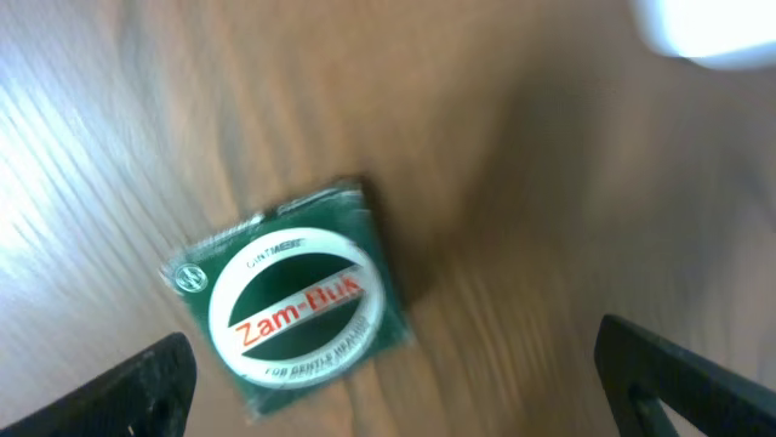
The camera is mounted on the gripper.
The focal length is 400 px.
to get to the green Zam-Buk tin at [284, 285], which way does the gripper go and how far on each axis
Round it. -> Left by 3 centimetres, up by 0 centimetres, forward by 3 centimetres
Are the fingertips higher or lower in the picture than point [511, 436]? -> Higher
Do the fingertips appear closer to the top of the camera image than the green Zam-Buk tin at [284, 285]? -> No
